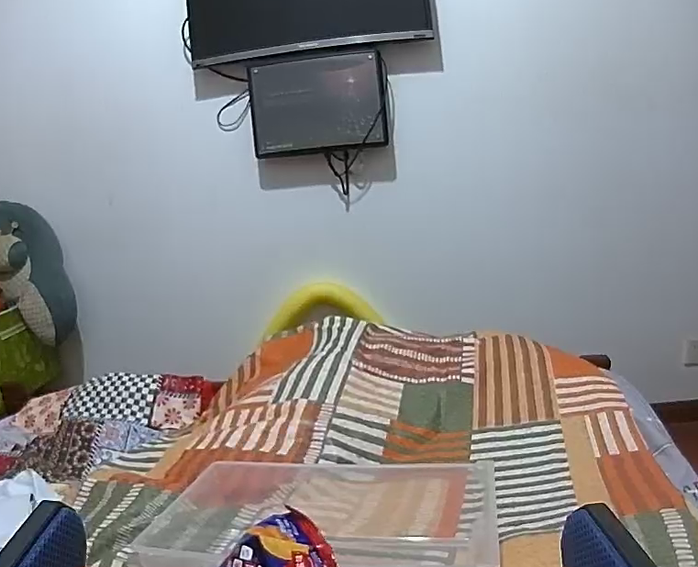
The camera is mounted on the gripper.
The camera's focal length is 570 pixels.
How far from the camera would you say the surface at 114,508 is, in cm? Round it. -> 51
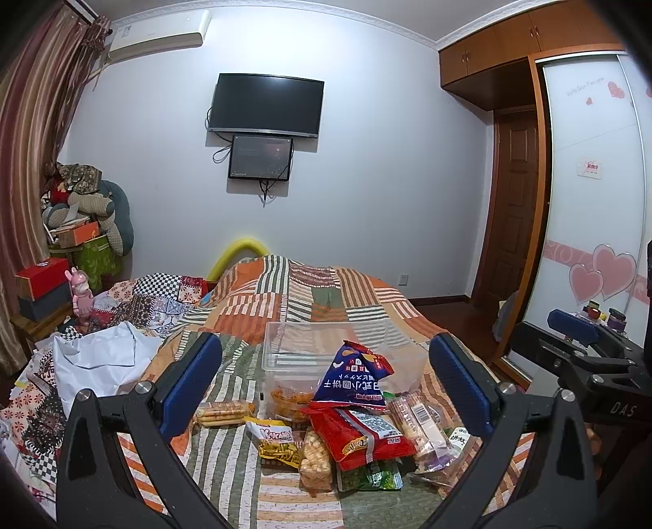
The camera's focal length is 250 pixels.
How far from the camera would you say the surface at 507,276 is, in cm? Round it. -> 178
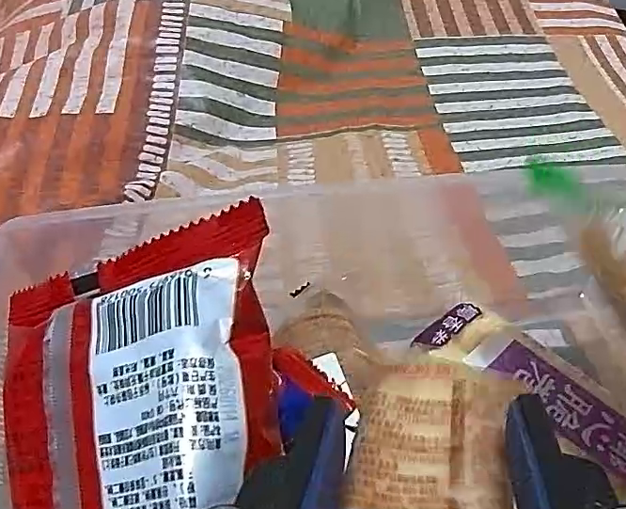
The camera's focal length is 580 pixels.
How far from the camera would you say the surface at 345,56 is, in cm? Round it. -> 45
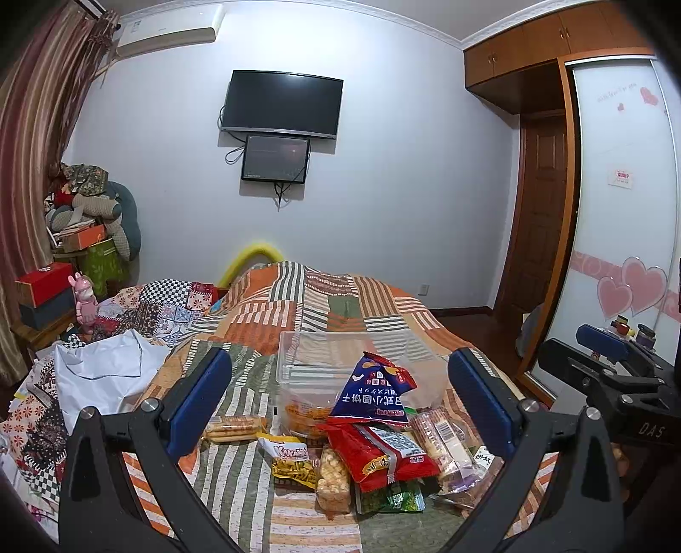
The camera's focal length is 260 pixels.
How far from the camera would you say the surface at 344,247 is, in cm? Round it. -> 178
